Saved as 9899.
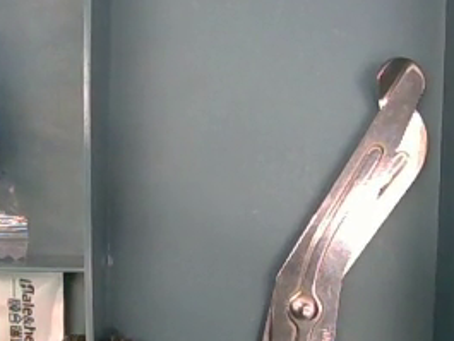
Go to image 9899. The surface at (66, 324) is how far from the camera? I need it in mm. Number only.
141

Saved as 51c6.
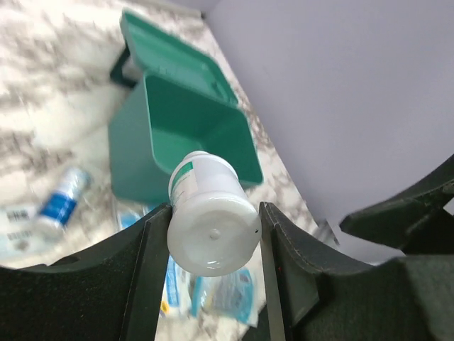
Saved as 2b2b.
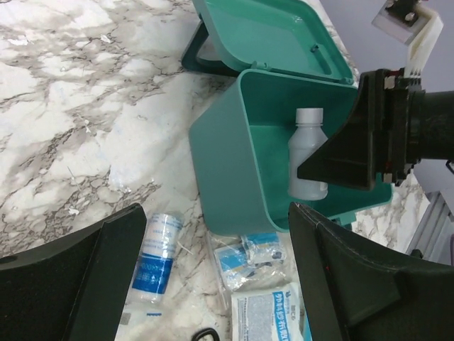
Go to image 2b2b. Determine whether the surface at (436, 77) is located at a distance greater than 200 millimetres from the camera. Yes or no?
Yes.

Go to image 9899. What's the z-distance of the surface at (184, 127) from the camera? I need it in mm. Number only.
152

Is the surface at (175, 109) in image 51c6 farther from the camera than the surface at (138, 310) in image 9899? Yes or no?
Yes.

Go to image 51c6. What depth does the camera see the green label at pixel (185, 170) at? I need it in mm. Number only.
162

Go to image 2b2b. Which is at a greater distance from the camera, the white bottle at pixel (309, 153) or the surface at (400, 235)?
surface at (400, 235)

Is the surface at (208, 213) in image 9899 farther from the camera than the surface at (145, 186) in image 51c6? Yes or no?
No.

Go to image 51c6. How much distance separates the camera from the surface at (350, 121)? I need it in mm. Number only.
737

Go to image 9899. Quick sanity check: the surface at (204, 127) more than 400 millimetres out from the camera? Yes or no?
No.

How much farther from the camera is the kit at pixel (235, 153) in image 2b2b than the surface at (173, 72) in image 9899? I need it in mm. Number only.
113

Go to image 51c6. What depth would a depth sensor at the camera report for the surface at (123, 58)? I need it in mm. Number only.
453

